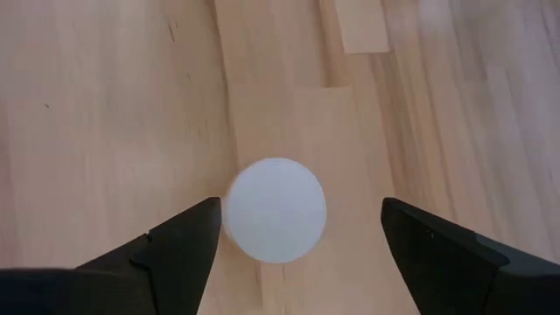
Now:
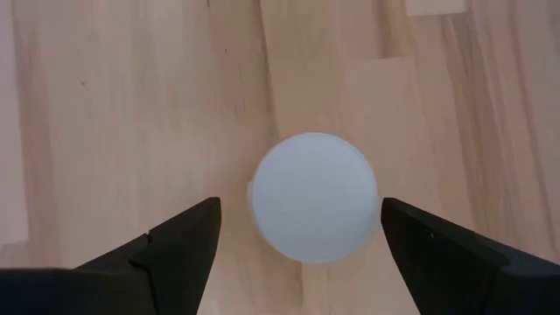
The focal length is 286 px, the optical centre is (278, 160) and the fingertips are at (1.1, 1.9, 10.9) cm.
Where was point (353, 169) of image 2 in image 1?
[306, 188]
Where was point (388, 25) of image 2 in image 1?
[330, 61]
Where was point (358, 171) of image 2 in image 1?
[309, 189]
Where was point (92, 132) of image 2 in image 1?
[56, 149]
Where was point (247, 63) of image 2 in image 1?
[209, 91]
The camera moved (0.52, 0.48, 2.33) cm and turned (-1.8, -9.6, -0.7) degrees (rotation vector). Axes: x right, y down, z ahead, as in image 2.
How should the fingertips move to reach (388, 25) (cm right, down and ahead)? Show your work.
In image 1: (330, 61)
Lens distortion: small
Corrected for the turn = (330, 61) rotated by (1.8, 9.6, 0.7) degrees = (384, 47)
Disparity in y = 47 - 25 = 22 px
Pixels from centre = 47 - 160 = -113 px
Depth = (focal length * move down - pixels from centre * move ahead) / disparity = (286 * 0.48 - (-113) * 2.33) / 22 = (137.28 - (-263.29)) / 22 = 400.57 / 22 = 18.2 cm
Right of the camera = (x - centre x) * depth / focal length = (388 - 278) * 18.2 / 286 = 7.0 cm
Down from the camera = (y - centre y) * depth / focal length = (25 - 160) * 18.2 / 286 = -8.6 cm
From the fingertips = (right, down, depth) - fingertips = (7.0, -8.6, 18.2) - (1.1, 1.9, 10.9) = (5.9, -10.5, 7.3) cm
Between the fingers? no
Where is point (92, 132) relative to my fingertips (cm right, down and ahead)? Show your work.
In image 1: (56, 149)
Lens distortion: small
Corrected for the turn = (56, 149) rotated by (1.8, 9.6, 0.7) degrees = (124, 139)
Disparity in x = 124 - 92 = 32 px
Pixels from centre = 124 - 278 = -154 px
Depth = (focal length * move right - pixels from centre * move ahead) / disparity = (286 * 0.52 - (-154) * 2.33) / 32 = (148.72 - (-358.82)) / 32 = 507.54 / 32 = 15.9 cm
Right of the camera ≈ -10.5 cm
Down from the camera ≈ -1.6 cm
From the fingertips = (right, down, depth) - fingertips = (-10.5, -1.6, 15.9) - (1.1, 1.9, 10.9) = (-11.6, -3.5, 5.0) cm
Between the fingers? no
